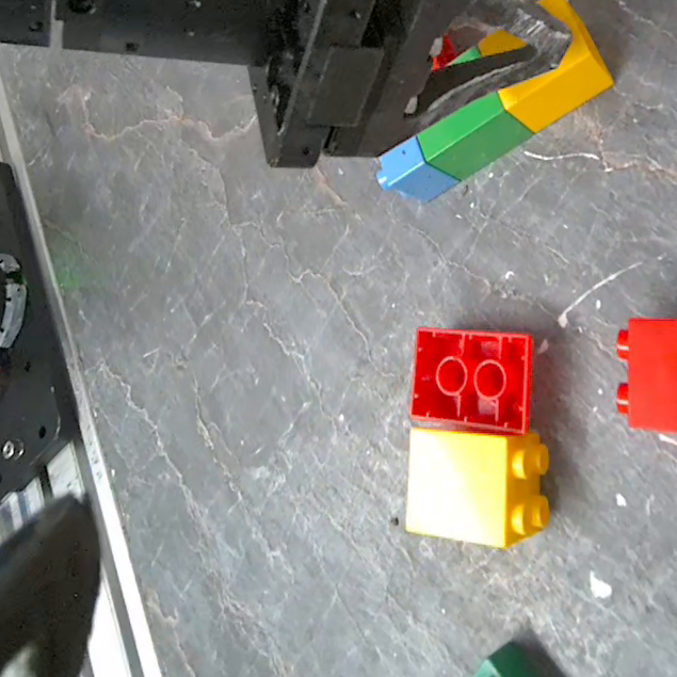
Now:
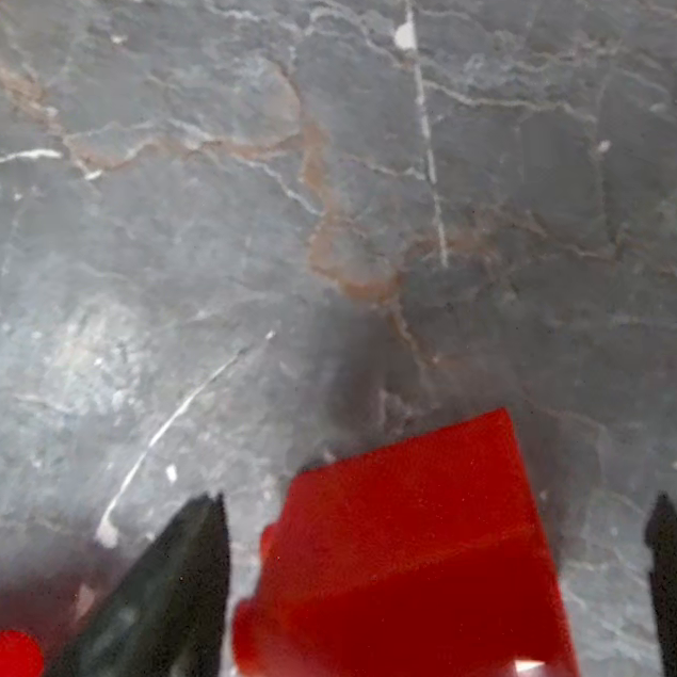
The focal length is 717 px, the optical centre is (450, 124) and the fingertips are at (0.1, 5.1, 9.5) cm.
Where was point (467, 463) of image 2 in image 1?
out of view
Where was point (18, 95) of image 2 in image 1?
[591, 132]
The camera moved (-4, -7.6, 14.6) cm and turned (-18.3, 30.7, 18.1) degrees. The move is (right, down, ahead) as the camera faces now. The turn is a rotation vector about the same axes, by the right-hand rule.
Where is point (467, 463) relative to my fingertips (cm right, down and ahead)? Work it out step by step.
In image 1: out of view, so can't triangulate
Depth: about 10.8 cm
Right of the camera: about 0.3 cm
Down from the camera: about 4.8 cm
Offset = (right, down, depth) - fingertips = (0.3, 4.8, 10.8) - (0.1, 5.1, 9.5) = (0.2, -0.3, 1.3) cm
Would the fingertips close on that exact spot? maybe
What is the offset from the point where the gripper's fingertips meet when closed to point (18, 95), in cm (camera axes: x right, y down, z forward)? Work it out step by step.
In image 1: (591, 132)
Lens distortion: small
Corrected for the turn = (591, 132) rotated by (18.3, -30.7, -18.1) degrees = (150, -95)
Disparity in y = -95 - 95 = -190 px
Pixels from centre = -95 - 124 = -219 px
Depth = (focal length * move down - pixels from centre * move ahead) / disparity = (717 * (-7.6) - (-219) * 14.6) / (-190) = (-5449.2 - (-3197.4)) / (-190) = -2251.8 / (-190) = 11.9 cm
Right of the camera = (x - centre x) * depth / focal length = (18 - 450) * 11.9 / 717 = -7.2 cm
Down from the camera = (y - centre y) * depth / focal length = (95 - 124) * 11.9 / 717 = -0.5 cm
Offset = (right, down, depth) - fingertips = (-7.2, -0.5, 11.9) - (0.1, 5.1, 9.5) = (-7.3, -5.6, 2.4) cm
Would the fingertips close on that exact spot? no
